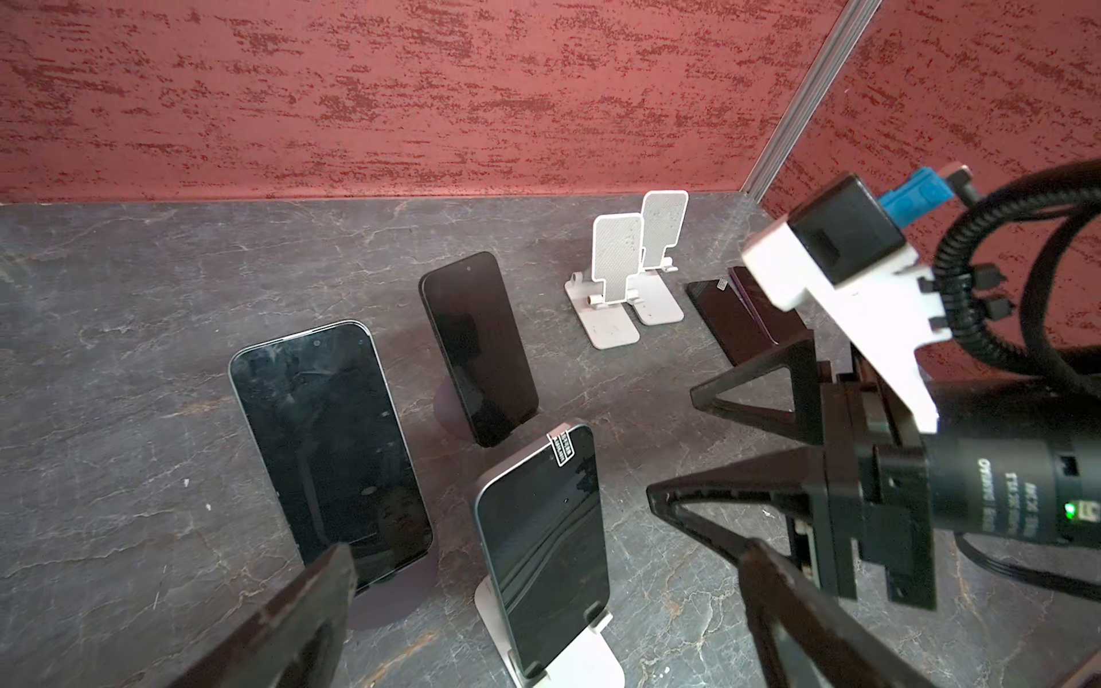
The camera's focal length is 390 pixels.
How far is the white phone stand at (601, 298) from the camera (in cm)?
42.2
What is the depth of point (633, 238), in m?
0.445
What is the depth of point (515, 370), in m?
0.348
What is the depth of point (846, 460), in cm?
13.5
